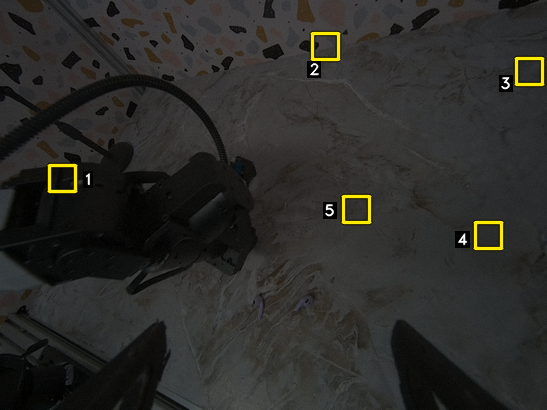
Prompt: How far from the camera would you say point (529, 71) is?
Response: It's 13.8 inches away.

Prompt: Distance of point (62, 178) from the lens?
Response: Depth: 6.8 inches.

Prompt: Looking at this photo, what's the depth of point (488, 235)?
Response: Roughly 11.5 inches from the viewpoint.

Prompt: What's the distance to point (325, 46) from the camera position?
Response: Looks like 22.5 inches.

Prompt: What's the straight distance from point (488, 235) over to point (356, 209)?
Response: That's roughly 6.6 inches.

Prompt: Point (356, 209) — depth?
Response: Point (356, 209) sits about 14.6 inches away.

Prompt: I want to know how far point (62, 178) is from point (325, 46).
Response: Looks like 23.9 inches.

